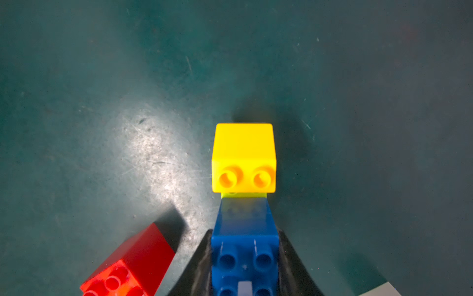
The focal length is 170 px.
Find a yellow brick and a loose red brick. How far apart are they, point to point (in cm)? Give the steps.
Yellow brick: at (243, 146), depth ~ 9.8 cm
Loose red brick: at (133, 267), depth ~ 10.4 cm
Difference across the image ~ 9.8 cm
Depth difference = 10.4 - 9.8 = 0.6 cm
Total distance = sqrt(difference across the image**2 + depth difference**2) = sqrt(9.8**2 + 0.6**2) = 9.8 cm
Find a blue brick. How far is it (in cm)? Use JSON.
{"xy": [244, 225], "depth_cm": 8.4}
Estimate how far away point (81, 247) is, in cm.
14.0
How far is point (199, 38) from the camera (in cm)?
12.7
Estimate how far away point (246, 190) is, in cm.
9.5
